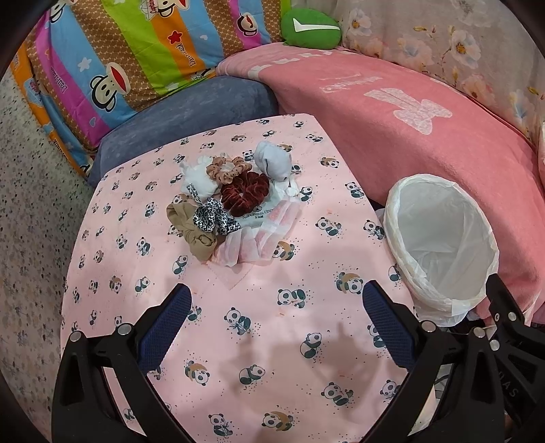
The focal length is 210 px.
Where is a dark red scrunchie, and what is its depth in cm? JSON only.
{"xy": [248, 189], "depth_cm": 29.1}
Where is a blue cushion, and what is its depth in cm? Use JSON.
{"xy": [216, 102], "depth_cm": 64.0}
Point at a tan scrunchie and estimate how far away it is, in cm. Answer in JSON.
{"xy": [203, 243], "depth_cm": 26.2}
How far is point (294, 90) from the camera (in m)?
0.565
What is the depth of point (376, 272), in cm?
24.7
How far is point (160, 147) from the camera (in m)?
0.486
